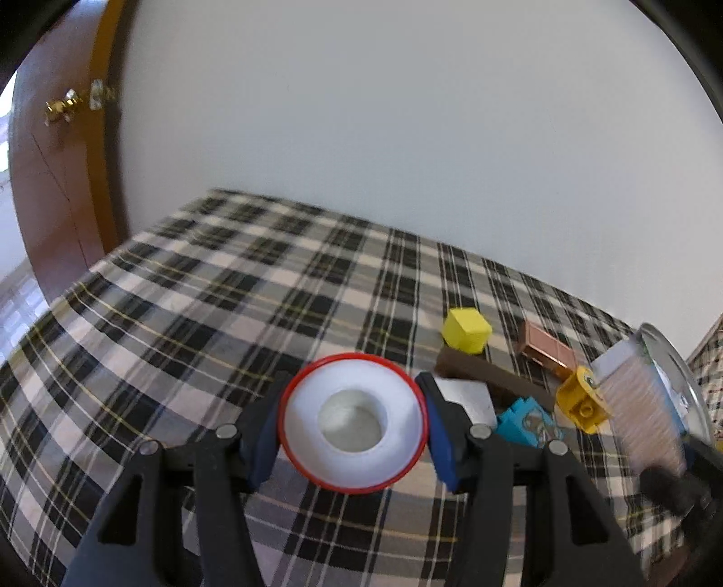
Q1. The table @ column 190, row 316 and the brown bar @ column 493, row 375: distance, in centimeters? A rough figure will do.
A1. 23cm

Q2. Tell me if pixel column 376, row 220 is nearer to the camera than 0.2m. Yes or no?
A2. No

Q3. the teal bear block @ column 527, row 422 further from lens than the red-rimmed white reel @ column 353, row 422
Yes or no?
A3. Yes

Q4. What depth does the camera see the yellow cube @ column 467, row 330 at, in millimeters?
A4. 198mm

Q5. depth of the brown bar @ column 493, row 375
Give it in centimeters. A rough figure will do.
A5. 17cm

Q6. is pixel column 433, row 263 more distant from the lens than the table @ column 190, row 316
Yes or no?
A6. Yes

